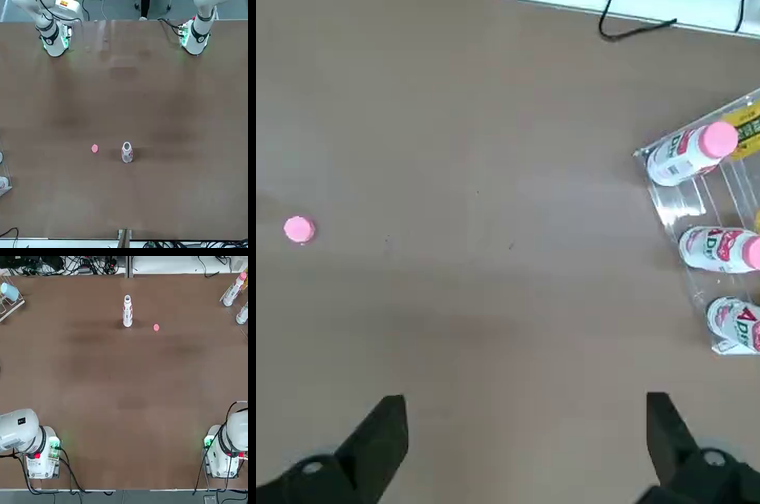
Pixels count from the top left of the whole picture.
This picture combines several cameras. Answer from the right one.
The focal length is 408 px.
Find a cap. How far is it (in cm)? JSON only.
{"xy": [300, 228], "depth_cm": 62.2}
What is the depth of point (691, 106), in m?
0.64
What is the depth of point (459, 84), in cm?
62.5
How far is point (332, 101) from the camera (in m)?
0.62
